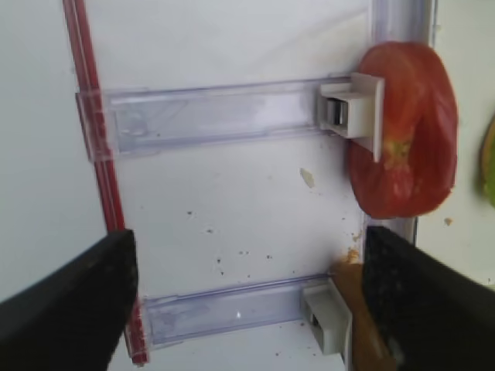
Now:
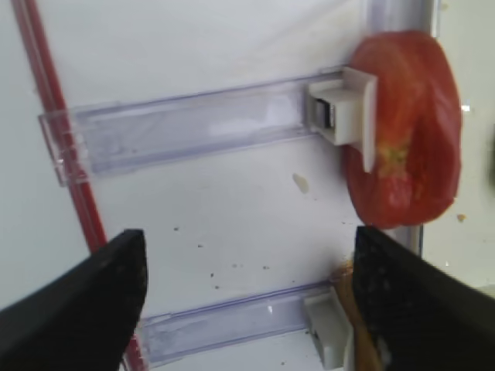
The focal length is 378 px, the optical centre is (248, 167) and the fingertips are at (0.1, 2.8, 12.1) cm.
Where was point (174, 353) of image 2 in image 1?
[175, 336]
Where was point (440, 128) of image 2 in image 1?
[439, 126]
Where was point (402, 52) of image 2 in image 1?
[407, 57]
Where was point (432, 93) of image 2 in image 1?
[433, 95]
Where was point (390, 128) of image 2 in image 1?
[395, 125]
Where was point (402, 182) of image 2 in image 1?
[405, 173]
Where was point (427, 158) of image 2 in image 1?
[426, 154]
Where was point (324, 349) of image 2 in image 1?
[324, 333]
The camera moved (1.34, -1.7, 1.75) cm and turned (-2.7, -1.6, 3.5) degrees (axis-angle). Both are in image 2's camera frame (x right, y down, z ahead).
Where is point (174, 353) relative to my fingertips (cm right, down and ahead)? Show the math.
Same point in image 1: (175, 336)
Lens distortion: small
With the camera's turn undone = (175, 336) rotated by (2.7, 1.6, -3.5) degrees = (197, 318)
Disparity in y = 318 - 353 = -35 px
Pixels from centre = 318 - 167 = 151 px
Depth = (focal length · move down - pixels from centre · move ahead) / disparity = (378 · (-1.7) - 151 · 1.75) / (-35) = (-642.6 - 264.25) / (-35) = -906.85 / (-35) = 25.9 cm
Right of the camera ≈ -5.0 cm
Down from the camera ≈ 12.6 cm
From the fingertips = (right, down, depth) - fingertips = (-5.0, 12.6, 25.9) - (0.1, 2.8, 12.1) = (-5.1, 9.8, 13.8) cm
Between the fingers? no
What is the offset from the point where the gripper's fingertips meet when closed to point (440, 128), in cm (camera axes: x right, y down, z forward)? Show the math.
Same point in image 1: (439, 126)
Lens distortion: small
With the camera's turn undone = (439, 126) rotated by (2.7, 1.6, -3.5) degrees = (450, 95)
Disparity in y = 95 - 128 = -33 px
Pixels from centre = 95 - 167 = -72 px
Depth = (focal length · move down - pixels from centre · move ahead) / disparity = (378 · (-1.7) - (-72) · 1.75) / (-33) = (-642.6 - (-126)) / (-33) = -516.6 / (-33) = 15.7 cm
Right of the camera = (x - centre x) · depth / focal length = (440 - 248) · 15.7 / 378 = 8.0 cm
Down from the camera = (y - centre y) · depth / focal length = (128 - 167) · 15.7 / 378 = -1.6 cm
From the fingertips = (right, down, depth) - fingertips = (8.0, -1.6, 15.7) - (0.1, 2.8, 12.1) = (7.9, -4.4, 3.6) cm
Between the fingers? no
